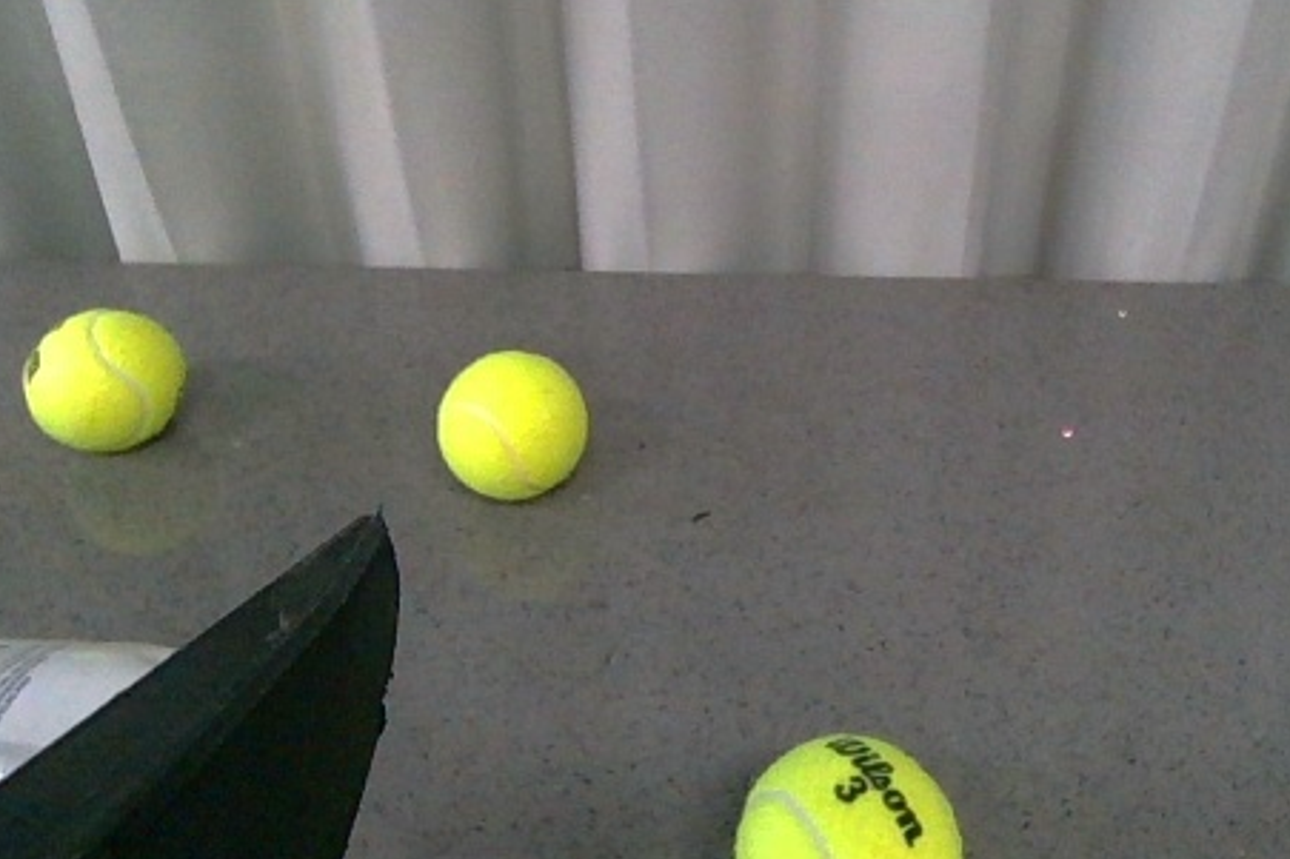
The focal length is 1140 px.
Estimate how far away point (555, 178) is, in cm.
70.9
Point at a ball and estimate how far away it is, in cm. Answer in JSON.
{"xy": [851, 843], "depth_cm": 30.9}
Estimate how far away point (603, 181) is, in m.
0.690
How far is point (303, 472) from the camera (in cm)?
54.2
